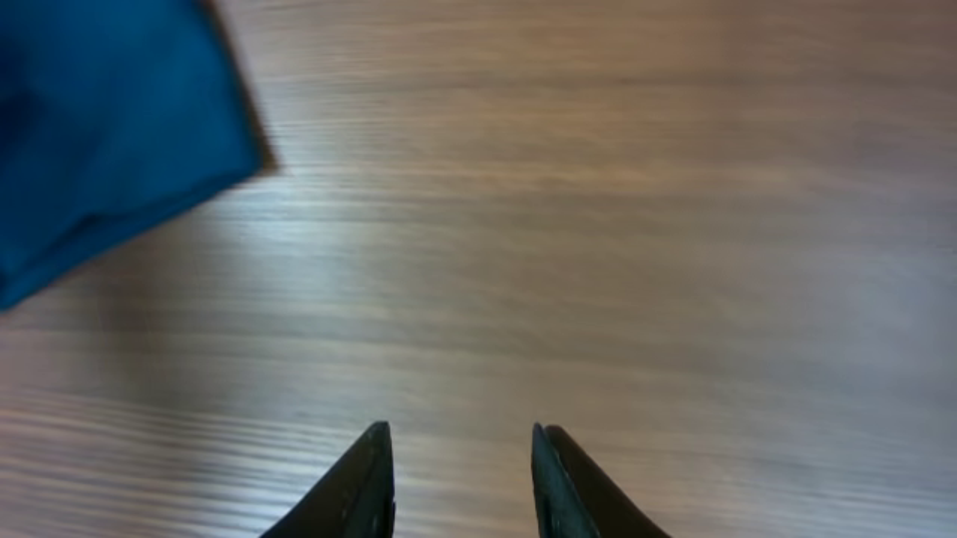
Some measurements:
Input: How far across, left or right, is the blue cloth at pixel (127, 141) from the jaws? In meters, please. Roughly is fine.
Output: 0.20 meters left
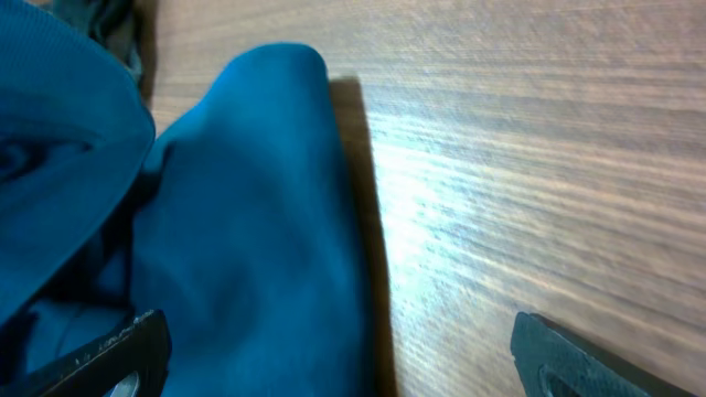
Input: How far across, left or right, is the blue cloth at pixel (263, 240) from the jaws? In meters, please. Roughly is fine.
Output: 0.04 meters left
